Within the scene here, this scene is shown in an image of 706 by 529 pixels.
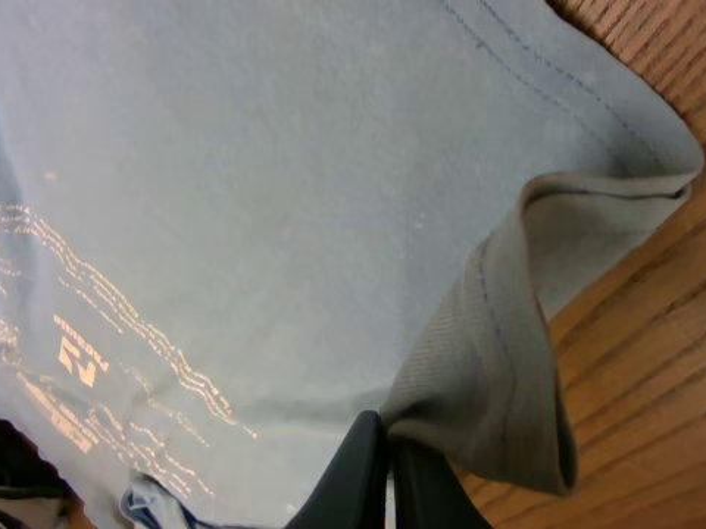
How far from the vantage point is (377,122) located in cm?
14.1

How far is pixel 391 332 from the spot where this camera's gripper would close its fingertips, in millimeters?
86

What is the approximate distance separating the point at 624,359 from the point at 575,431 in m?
0.036

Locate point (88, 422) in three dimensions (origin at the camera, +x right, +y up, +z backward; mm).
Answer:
(-232, -140, -437)

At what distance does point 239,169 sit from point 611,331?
138mm

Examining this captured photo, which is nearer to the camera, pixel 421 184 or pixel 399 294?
pixel 421 184

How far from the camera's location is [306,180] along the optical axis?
0.166 m

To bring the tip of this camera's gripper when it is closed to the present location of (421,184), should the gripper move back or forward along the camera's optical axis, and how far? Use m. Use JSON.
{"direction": "forward", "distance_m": 0.048}

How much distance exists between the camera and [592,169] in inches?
4.49

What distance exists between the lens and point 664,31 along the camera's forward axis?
3.70 inches

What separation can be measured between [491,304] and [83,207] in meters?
0.235

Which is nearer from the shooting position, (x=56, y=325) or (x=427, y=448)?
(x=427, y=448)

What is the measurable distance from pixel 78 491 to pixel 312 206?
0.605 metres

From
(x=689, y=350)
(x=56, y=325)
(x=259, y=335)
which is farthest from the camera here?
(x=56, y=325)

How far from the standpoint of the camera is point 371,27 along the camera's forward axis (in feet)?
0.420

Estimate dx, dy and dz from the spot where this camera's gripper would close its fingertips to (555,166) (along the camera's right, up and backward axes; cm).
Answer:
(4.5, 6.0, -2.4)

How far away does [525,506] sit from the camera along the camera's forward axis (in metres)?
0.187

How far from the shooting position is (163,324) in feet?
0.893

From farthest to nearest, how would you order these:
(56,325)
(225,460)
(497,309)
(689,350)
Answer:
(56,325) → (225,460) → (689,350) → (497,309)

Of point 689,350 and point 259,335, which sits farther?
point 259,335

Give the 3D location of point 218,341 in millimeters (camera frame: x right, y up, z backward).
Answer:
(-68, -40, -250)

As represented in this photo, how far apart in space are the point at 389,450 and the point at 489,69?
92 millimetres

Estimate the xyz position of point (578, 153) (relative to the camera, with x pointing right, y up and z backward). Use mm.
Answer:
(56, 28, -114)

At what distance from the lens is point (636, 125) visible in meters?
0.104

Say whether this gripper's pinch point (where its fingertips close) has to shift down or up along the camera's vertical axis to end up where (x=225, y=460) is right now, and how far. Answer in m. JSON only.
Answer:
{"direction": "down", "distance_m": 0.094}

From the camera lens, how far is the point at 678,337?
0.122 metres

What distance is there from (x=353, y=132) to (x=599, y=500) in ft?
0.507
